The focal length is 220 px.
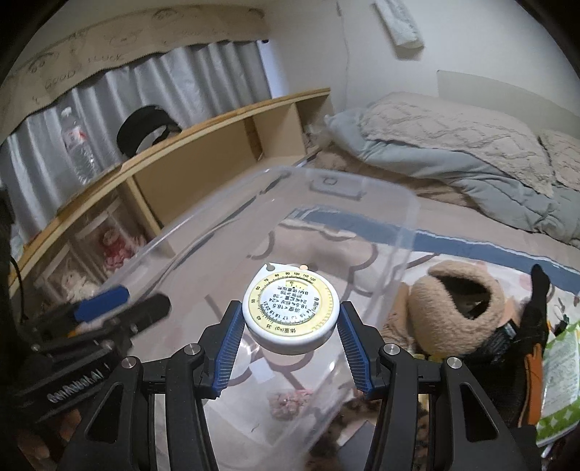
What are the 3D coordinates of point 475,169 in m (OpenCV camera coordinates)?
(0.510, -0.222, 0.437)

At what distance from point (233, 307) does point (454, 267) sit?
29.4cm

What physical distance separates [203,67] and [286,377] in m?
1.131

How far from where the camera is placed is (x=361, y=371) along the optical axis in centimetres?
7.4

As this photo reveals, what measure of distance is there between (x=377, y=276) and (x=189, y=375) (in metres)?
0.391

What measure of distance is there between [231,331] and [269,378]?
10.13 inches

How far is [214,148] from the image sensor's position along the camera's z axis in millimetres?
833

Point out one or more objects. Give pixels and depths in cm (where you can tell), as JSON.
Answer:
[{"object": "patterned blanket", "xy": [473, 258], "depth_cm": 35.3}, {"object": "round tape measure", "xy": [292, 308], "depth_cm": 11.0}, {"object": "bin", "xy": [406, 217], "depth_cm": 21.6}, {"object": "fuzzy tan slipper", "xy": [457, 308]}, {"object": "green-and-white packet", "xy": [558, 380]}]

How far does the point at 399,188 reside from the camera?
26.7 centimetres

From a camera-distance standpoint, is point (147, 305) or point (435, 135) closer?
point (147, 305)

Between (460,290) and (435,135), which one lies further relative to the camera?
(435,135)

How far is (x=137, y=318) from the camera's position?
106 mm

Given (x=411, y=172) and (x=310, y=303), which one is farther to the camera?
(x=411, y=172)

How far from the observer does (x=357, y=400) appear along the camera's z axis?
205 millimetres

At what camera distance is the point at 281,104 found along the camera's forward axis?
2.394 ft

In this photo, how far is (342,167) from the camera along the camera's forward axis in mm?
709

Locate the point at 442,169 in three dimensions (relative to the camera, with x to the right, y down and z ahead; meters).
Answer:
(0.422, -0.223, 0.497)

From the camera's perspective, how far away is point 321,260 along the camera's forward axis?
1.535 ft
